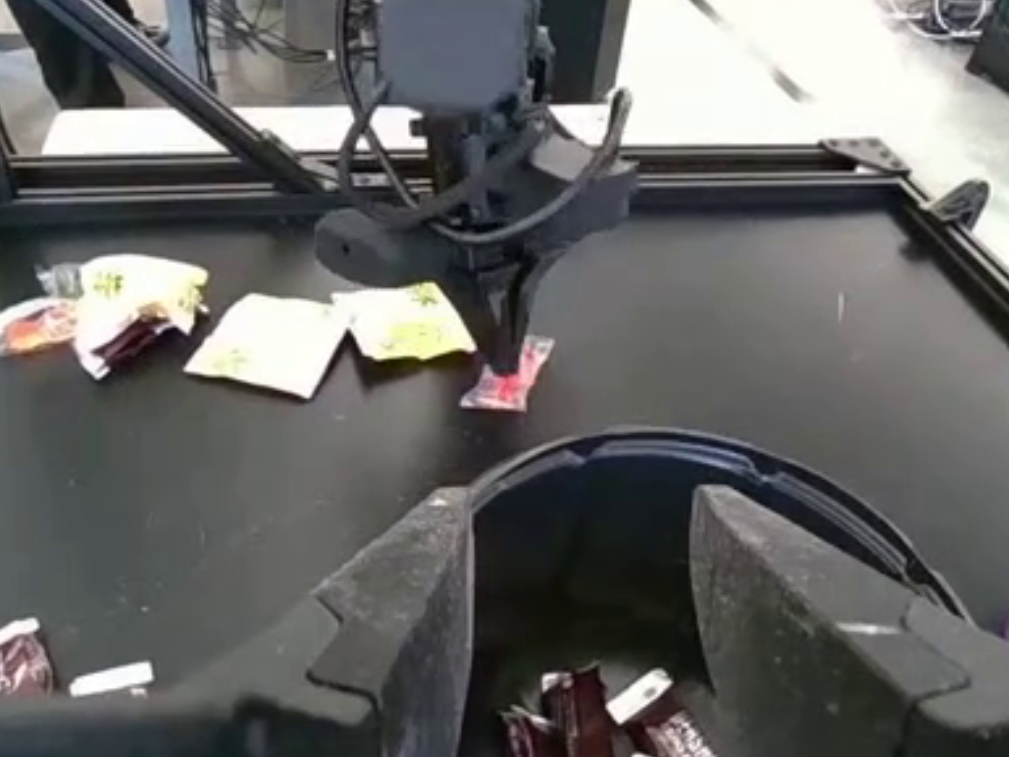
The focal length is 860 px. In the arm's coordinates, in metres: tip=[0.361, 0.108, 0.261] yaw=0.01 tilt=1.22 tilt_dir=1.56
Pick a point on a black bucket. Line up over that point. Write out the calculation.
Black bucket: at (583, 509)
Going straight down, the gripper lands: below the image
Error right in the image ≈ 0.027 m
Error up in the image ≈ 0.146 m
Image right, in the arm's axes = (cos(yaw), sin(yaw)) = (cos(0.01), sin(0.01)) = (1.000, 0.010)
Image up, in the arm's axes = (-sin(yaw), cos(yaw)) = (-0.010, 1.000)
Move = error right · image right + error up · image up = 0.027 · (1.000, 0.010) + 0.146 · (-0.010, 1.000) = (0.026, 0.146) m
New position = tip + move = (0.361, 0.108) + (0.026, 0.146) = (0.387, 0.254) m
Distance to move = √(0.026² + 0.146²) = 0.148 m
Lined up before moving (within 0.02 m)? 0.148 ≥ 0.02, so no
